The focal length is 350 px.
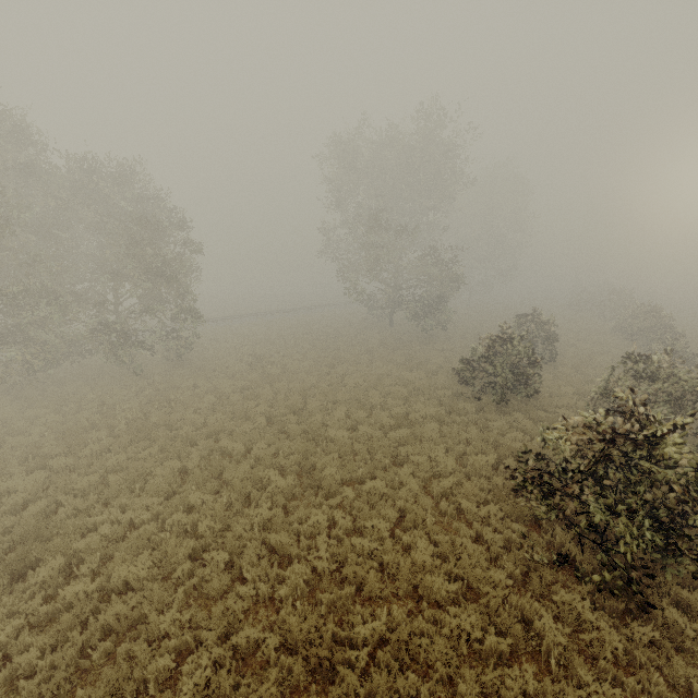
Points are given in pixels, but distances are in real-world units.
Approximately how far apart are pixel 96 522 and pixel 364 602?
281 inches

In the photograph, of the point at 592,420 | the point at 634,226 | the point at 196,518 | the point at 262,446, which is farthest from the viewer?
the point at 634,226

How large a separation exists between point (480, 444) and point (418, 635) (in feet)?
22.2

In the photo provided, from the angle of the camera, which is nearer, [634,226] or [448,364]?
[448,364]

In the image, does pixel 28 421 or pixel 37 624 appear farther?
pixel 28 421

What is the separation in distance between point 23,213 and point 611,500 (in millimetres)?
20777

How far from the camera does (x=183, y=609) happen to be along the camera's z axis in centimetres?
684

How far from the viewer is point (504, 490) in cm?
981

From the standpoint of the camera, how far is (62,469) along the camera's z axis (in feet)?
37.6

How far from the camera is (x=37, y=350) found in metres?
17.8

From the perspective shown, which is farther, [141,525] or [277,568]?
[141,525]

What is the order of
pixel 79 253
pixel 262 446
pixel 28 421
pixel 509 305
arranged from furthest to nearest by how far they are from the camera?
pixel 509 305 → pixel 79 253 → pixel 28 421 → pixel 262 446

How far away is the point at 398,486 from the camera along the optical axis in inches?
401

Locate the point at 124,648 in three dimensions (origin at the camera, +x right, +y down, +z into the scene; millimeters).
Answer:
(-3841, 5130, 5980)

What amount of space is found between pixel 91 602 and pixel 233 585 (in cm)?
263

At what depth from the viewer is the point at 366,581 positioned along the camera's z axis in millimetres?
7023

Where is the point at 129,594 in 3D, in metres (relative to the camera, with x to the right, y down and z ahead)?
(-4.35, 4.87, 6.91)

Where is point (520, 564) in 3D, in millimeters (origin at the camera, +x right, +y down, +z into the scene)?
(3663, 4593, 7441)

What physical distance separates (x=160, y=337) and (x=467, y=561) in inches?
804

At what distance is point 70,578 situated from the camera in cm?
756
